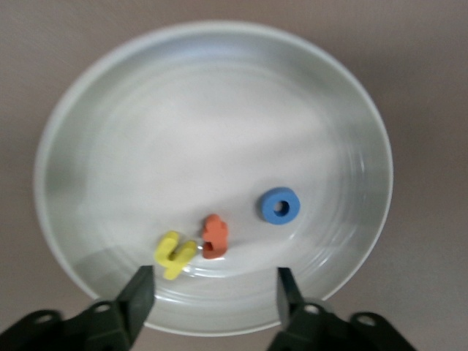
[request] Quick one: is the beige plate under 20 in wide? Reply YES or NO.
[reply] YES.
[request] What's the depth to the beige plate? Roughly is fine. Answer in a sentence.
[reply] It's 6 in away.
